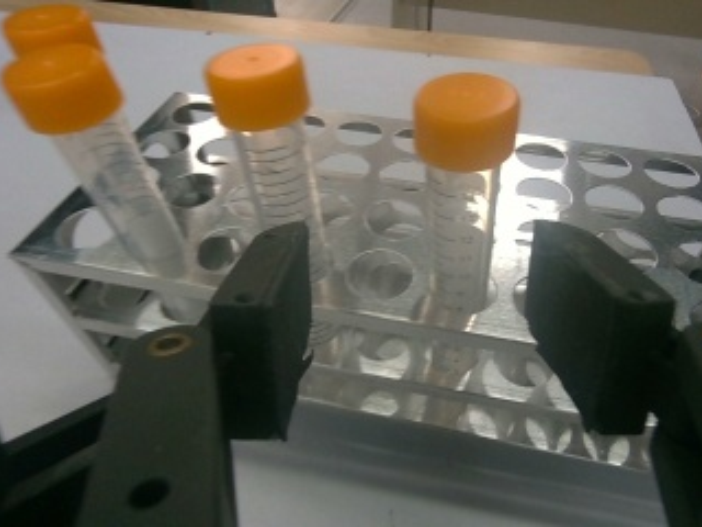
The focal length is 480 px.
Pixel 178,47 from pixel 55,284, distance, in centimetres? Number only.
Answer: 33.0
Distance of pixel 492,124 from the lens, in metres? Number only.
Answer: 0.086
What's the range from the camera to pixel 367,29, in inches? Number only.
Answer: 19.3
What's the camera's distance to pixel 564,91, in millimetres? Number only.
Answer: 352
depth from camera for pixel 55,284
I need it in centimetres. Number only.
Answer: 16.1
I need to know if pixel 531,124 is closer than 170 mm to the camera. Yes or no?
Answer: no
